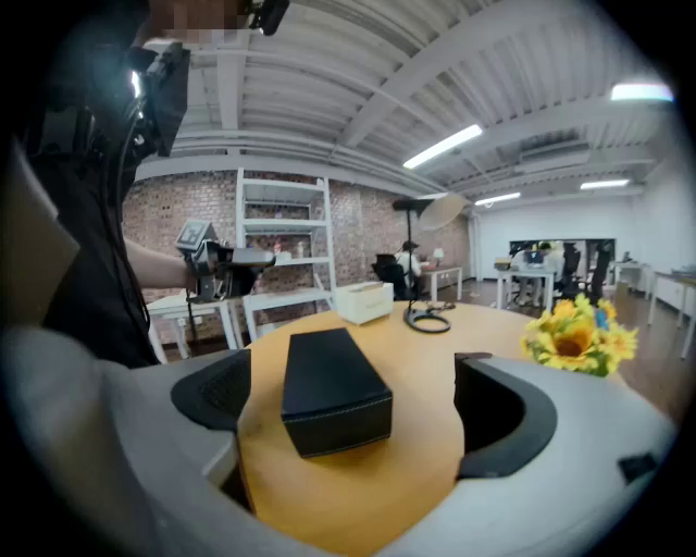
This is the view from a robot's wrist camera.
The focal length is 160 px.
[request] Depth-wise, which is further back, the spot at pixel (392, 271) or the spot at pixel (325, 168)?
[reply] the spot at pixel (325, 168)
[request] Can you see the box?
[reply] yes
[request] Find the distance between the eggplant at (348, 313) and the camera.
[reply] I don't see the eggplant anywhere in the frame.
